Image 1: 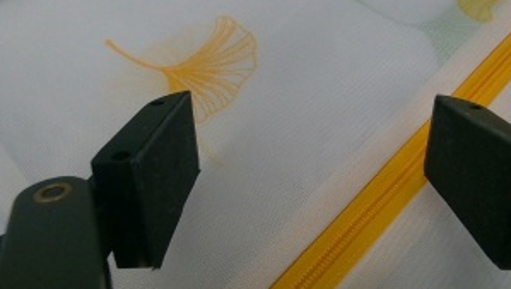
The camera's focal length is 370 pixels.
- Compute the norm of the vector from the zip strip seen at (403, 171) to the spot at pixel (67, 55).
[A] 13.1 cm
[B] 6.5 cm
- A
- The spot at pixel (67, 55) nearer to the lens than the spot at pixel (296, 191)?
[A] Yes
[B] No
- B
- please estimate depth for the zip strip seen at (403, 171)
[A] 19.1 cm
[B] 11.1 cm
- B
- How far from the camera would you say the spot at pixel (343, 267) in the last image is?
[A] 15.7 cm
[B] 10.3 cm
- B
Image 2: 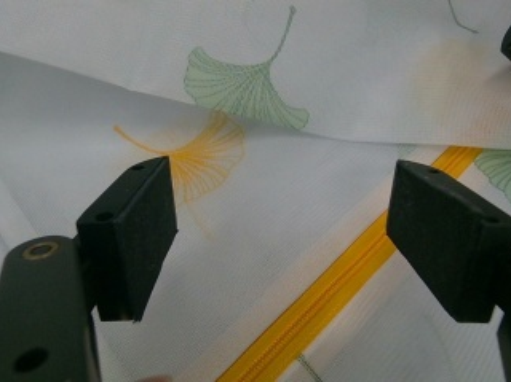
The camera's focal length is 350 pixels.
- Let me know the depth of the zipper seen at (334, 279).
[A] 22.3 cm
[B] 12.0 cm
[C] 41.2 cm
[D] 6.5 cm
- B
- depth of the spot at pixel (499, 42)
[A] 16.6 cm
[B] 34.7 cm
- A
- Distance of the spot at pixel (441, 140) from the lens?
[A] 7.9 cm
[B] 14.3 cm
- B
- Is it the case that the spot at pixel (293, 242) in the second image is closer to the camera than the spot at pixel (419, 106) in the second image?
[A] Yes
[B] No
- A
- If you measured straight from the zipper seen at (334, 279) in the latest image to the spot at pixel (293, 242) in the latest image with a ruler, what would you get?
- 1.9 cm.
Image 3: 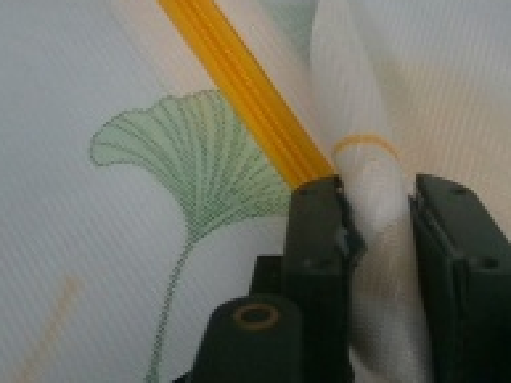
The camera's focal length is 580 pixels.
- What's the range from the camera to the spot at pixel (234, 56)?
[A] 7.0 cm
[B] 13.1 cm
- B
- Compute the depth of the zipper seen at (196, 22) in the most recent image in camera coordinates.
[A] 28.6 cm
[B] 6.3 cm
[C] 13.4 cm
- C
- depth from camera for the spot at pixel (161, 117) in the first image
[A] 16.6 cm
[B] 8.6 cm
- B
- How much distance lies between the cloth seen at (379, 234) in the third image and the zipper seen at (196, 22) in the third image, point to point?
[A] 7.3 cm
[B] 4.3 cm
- A
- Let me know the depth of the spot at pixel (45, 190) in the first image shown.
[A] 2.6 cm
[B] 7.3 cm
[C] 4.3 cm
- B
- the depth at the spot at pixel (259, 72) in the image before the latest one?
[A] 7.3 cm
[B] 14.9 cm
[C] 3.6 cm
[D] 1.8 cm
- B
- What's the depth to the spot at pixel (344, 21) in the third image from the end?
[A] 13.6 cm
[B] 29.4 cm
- A
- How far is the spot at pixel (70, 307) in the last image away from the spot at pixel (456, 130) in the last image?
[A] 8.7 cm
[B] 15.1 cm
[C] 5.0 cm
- A
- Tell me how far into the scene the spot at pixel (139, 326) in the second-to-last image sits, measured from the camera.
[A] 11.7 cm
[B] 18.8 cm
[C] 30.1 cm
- A
